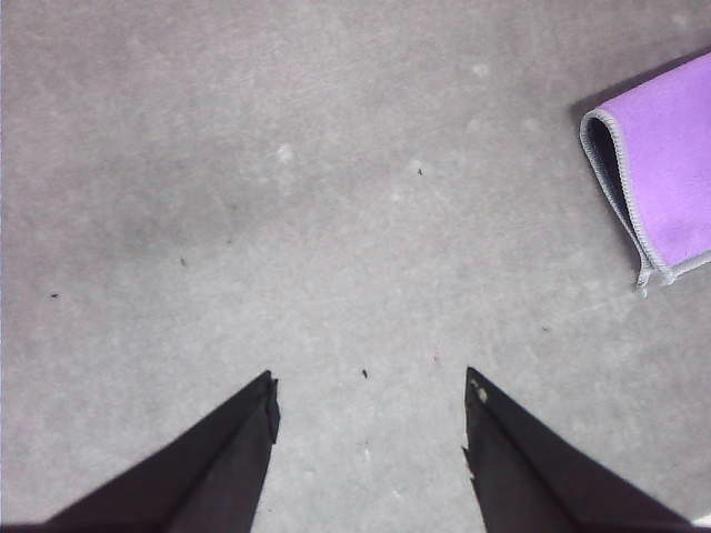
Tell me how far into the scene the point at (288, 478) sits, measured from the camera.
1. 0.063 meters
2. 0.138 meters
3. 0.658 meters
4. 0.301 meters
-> 4.
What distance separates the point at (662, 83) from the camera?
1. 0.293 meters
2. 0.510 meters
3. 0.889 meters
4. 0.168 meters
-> 1.
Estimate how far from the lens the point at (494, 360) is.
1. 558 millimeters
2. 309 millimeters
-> 2.
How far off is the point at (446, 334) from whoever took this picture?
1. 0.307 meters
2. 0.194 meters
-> 1.
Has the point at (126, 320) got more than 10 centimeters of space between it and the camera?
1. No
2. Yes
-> 2.
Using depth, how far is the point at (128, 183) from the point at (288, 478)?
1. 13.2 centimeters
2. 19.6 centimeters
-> 2.
